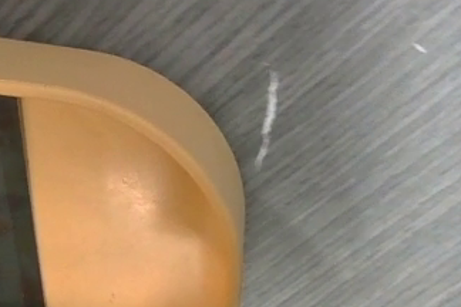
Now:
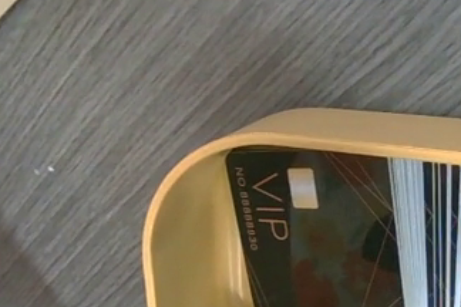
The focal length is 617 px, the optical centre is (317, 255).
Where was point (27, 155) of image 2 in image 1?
out of view
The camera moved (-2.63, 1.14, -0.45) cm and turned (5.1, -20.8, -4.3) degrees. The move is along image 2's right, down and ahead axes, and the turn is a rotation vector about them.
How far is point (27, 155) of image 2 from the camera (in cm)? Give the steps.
Match in image 1: out of view, so can't triangulate
Depth ≈ 21.6 cm
